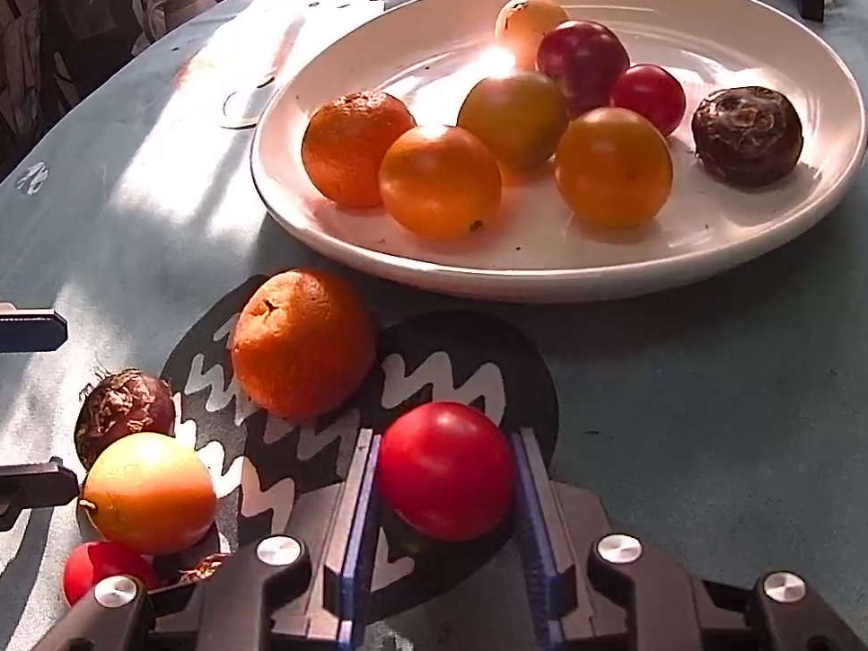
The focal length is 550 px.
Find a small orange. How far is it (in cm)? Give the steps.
Location: (350, 132)
Opposite edges: (329, 200), (374, 91)
Size in pixels = √((374 − 329)² + (200 − 91)²) = 118 px
Physical size ≈ 4.3 cm
Depth = focal length × physical size / size in pixels = 550 × 4.3 / 118 = 20.0 cm
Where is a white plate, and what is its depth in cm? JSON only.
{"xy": [425, 50], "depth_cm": 28.9}
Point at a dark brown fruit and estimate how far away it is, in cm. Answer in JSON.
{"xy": [749, 127], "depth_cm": 16.5}
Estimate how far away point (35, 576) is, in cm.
13.8
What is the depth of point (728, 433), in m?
0.129
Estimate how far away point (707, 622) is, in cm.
6.4
